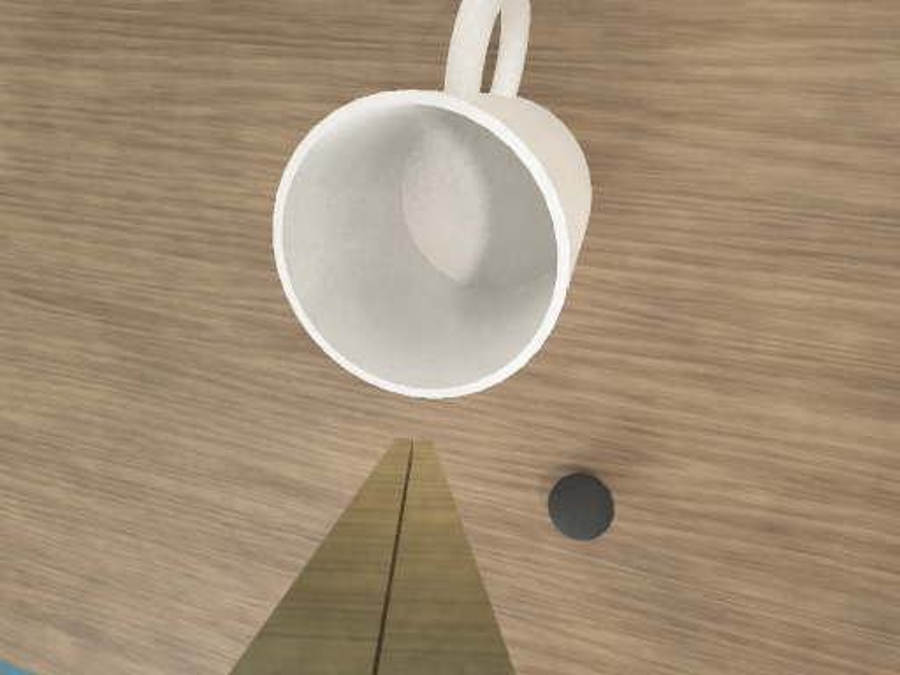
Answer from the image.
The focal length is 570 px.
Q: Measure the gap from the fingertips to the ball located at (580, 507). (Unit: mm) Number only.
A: 175
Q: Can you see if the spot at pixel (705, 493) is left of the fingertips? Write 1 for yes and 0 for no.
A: 0
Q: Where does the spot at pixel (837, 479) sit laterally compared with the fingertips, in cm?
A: right 18.0
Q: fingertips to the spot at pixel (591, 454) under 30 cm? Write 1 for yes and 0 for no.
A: 1
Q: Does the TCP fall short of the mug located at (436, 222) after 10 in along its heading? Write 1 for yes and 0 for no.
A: 0
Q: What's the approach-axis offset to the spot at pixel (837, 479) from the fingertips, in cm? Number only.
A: 11.3
